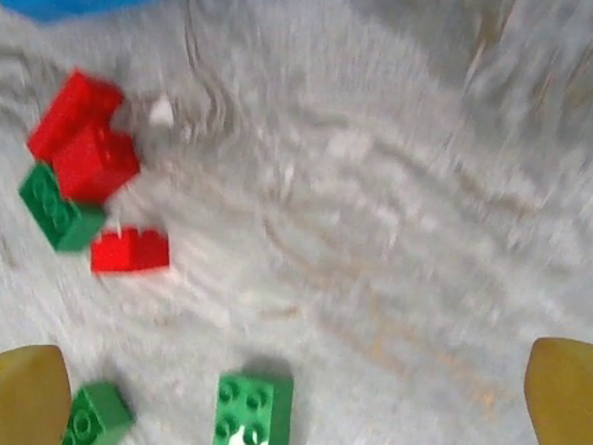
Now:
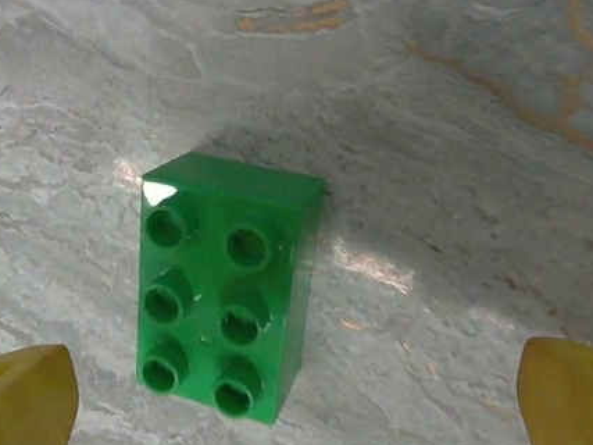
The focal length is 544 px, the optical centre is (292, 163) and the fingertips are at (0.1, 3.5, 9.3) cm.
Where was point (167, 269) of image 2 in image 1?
[224, 415]
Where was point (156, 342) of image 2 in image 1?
out of view
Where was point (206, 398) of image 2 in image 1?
out of view
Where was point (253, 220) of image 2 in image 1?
[255, 390]
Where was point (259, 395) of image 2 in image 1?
out of view
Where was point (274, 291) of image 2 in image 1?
[263, 423]
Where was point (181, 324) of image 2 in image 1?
[227, 442]
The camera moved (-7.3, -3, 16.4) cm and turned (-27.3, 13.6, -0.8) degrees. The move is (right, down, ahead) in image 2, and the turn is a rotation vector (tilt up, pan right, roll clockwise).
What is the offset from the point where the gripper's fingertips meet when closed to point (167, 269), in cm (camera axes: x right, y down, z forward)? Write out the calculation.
Same point in image 1: (224, 415)
Lens distortion: small
Without the rotation = (224, 415) rotated by (27.3, -13.6, 0.8) degrees = (96, 143)
Shift in y = 143 - 269 = -126 px
Pixels from centre = 143 - 163 = -20 px
Depth = (focal length × move down - pixels from centre × move ahead) / shift = (544 × (-3) - (-20) × 16.4) / (-126) = (-1632 - (-328)) / (-126) = -1304 / (-126) = 10.3 cm
Right of the camera = (x - centre x) × depth / focal length = (167 - 292) × 10.3 / 544 = -2.4 cm
Down from the camera = (y - centre y) × depth / focal length = (269 - 163) × 10.3 / 544 = 2.0 cm
Offset = (right, down, depth) - fingertips = (-2.4, 2.0, 10.3) - (0.1, 3.5, 9.3) = (-2.5, -1.5, 1.0) cm
Between the fingers? no
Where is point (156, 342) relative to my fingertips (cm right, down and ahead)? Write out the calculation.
Same point in image 1: out of view, so can't triangulate
Depth by eye ≈ 11.1 cm
Right of the camera = (x - centre x) × depth / focal length = (156 - 292) × 11.1 / 544 = -2.8 cm
Down from the camera = (y - centre y) × depth / focal length = (342 - 163) × 11.1 / 544 = 3.7 cm
Offset = (right, down, depth) - fingertips = (-2.8, 3.7, 11.1) - (0.1, 3.5, 9.3) = (-2.9, 0.2, 1.8) cm
Between the fingers? no
